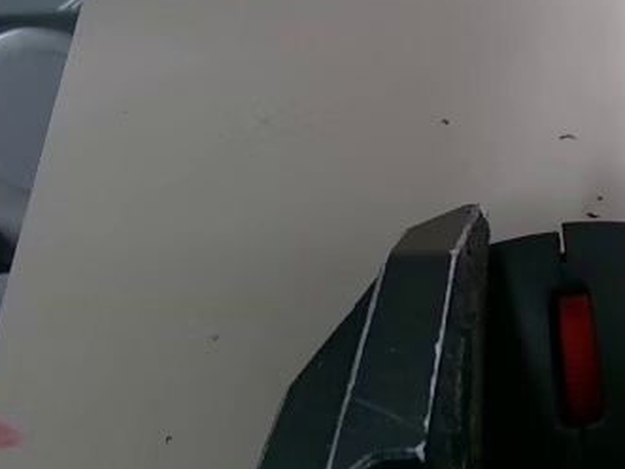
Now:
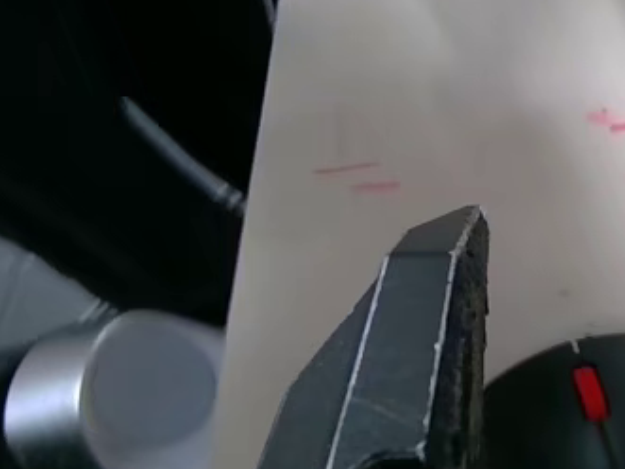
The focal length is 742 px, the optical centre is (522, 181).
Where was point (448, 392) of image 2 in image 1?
on the gripper
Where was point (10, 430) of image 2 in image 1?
out of view
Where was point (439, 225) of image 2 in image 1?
on the gripper
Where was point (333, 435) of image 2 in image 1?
on the gripper
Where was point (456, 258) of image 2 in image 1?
on the gripper
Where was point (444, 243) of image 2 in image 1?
on the gripper
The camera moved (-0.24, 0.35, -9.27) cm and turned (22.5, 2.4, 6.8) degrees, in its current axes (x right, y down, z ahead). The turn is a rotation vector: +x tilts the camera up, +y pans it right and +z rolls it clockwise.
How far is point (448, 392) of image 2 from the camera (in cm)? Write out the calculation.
Match in image 1: it moves with the camera, so can't triangulate
Estimated depth: about 6.4 cm
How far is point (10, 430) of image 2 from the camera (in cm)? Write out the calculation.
Match in image 1: out of view, so can't triangulate
Estimated depth: about 32.3 cm
